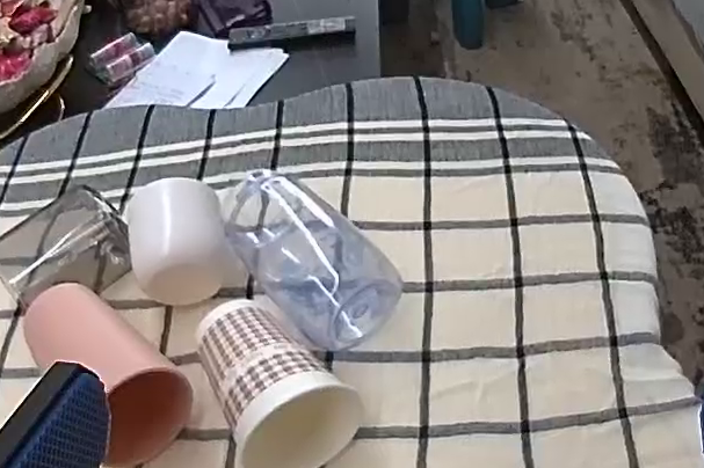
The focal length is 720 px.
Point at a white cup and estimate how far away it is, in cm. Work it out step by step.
Location: (178, 233)
Edge pixels: (161, 178), (192, 302)
Apparent size = sqrt((192 - 161)^2 + (302 - 178)^2) = 128 px
Physical size ≈ 8.5 cm
Depth = focal length * physical size / apparent size = 720 * 8.5 / 128 = 47.8 cm
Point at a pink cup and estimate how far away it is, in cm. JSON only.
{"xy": [75, 327], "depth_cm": 38.1}
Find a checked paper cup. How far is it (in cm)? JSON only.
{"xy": [288, 410], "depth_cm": 34.6}
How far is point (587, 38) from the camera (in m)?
1.59
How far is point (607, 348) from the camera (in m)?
0.43
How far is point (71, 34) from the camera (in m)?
0.73
